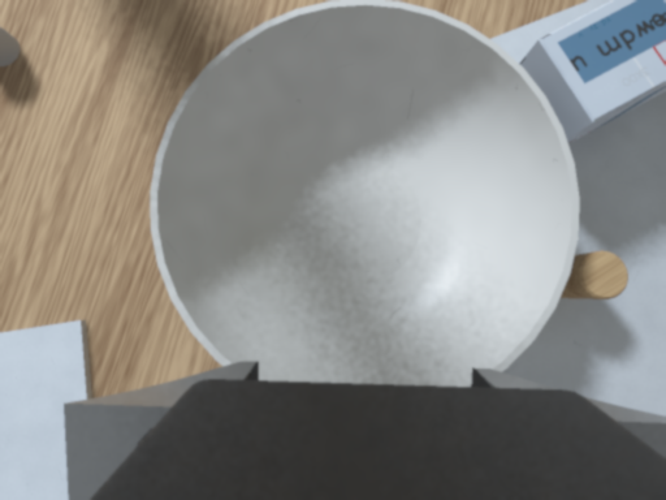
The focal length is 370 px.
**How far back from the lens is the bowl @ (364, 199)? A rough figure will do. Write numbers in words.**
Twenty-one centimetres.

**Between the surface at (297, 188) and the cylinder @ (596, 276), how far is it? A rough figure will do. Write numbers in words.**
Fifteen centimetres.

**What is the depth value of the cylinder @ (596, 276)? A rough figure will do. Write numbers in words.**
Seventeen centimetres.

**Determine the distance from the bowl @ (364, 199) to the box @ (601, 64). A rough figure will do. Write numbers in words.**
Twelve centimetres.

